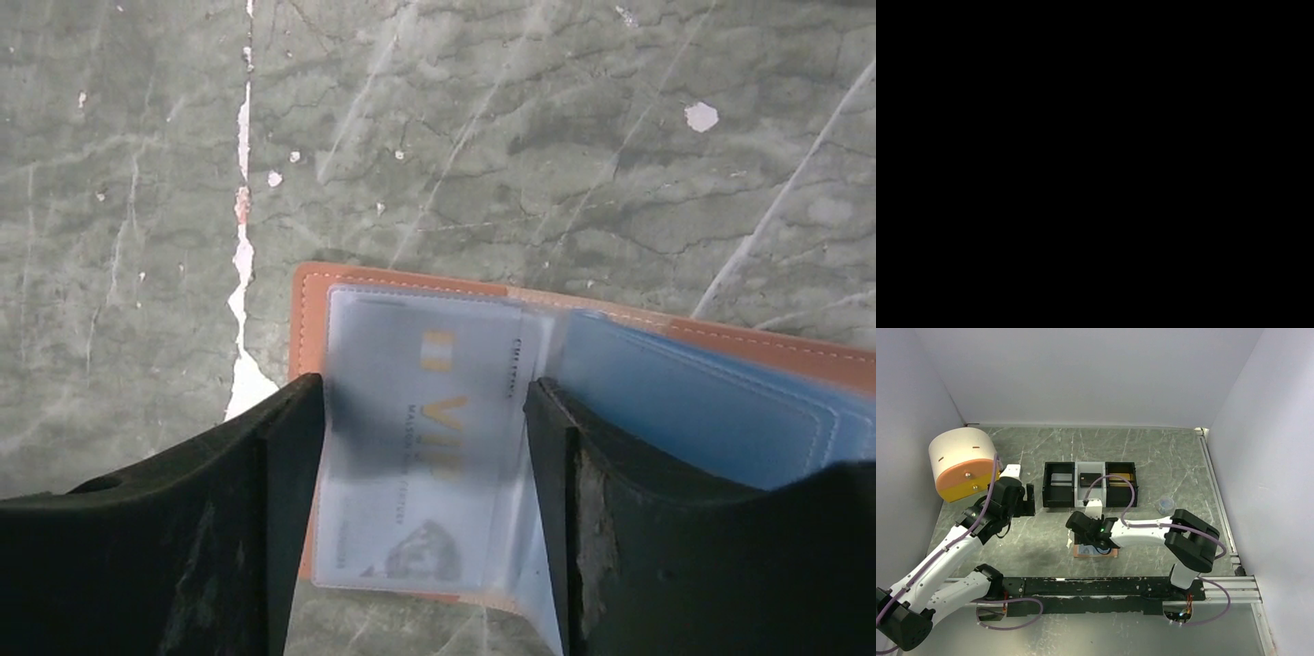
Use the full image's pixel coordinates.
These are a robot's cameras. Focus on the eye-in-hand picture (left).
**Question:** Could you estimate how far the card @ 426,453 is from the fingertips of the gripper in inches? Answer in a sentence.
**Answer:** The card @ 426,453 sits 0.8 inches from the gripper's fingertips.

